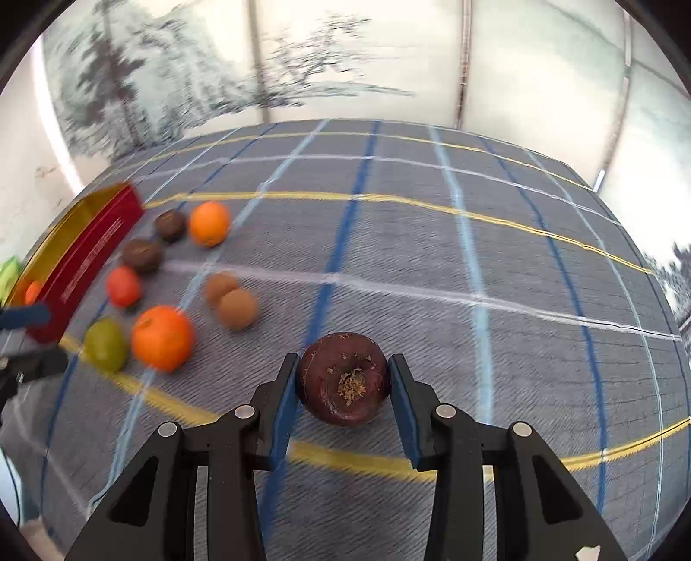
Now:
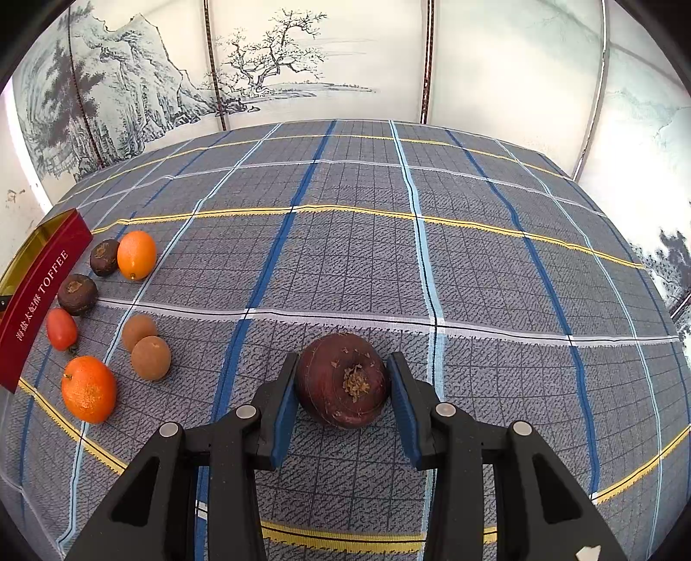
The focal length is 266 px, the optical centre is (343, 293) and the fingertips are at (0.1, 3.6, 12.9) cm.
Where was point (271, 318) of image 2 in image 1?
[350, 283]
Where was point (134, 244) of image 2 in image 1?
[211, 211]
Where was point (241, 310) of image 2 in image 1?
[322, 275]
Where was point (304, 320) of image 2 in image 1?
[378, 287]
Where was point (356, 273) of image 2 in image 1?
[414, 252]
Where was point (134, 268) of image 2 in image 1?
[213, 233]
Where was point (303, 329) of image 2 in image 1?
[378, 294]
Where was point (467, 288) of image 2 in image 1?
[502, 271]
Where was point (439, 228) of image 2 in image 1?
[478, 223]
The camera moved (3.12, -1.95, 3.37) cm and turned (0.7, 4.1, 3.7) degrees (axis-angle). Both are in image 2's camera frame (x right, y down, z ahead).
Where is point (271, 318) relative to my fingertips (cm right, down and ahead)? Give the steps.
Same point in image 1: (350, 283)
Lens distortion: small
Corrected for the turn = (350, 283) rotated by (-0.7, -4.1, -3.7) degrees = (330, 286)
Disparity in x = 330 − 271 = 59 px
Pixels from centre = 330 − 343 = -13 px
Depth = (focal length × move right − pixels from centre × move ahead) / disparity = (266 × 3.12 − (-13) × 3.37) / 59 = (829.92 − (-43.81)) / 59 = 873.73 / 59 = 14.8 cm
Right of the camera = (x − centre x) × depth / focal length = (271 − 343) × 14.8 / 266 = -4.0 cm
Down from the camera = (y − centre y) × depth / focal length = (318 − 293) × 14.8 / 266 = 1.4 cm
Offset = (right, down, depth) − fingertips = (-4.0, 1.4, 14.8) − (0.1, 3.6, 12.9) = (-4.1, -2.2, 1.9) cm
If I closed now, would that point be between the fingertips? no
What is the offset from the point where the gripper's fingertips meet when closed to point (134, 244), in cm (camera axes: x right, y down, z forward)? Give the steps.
Same point in image 1: (211, 211)
Lens distortion: too large to triangulate
Depth by eye ≈ 15.2 cm
Right of the camera ≈ -15.8 cm
Down from the camera ≈ -3.7 cm
Offset = (right, down, depth) − fingertips = (-15.8, -3.7, 15.2) − (0.1, 3.6, 12.9) = (-15.9, -7.3, 2.3) cm
If I closed now, would that point be between the fingertips? no
